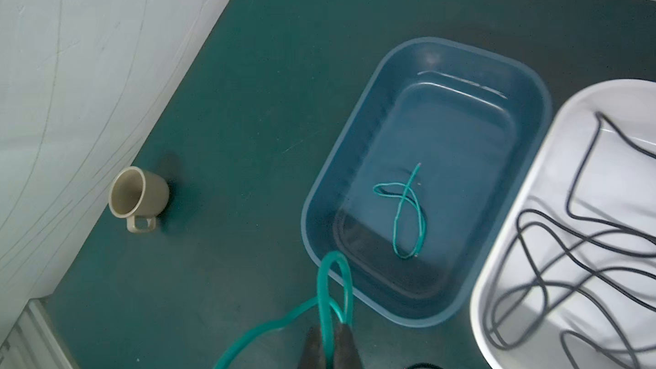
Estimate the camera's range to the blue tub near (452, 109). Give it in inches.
13.7 inches

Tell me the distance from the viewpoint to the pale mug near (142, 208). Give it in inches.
16.5 inches

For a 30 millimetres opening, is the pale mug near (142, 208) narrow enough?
No

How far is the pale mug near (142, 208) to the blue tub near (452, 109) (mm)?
415 millimetres

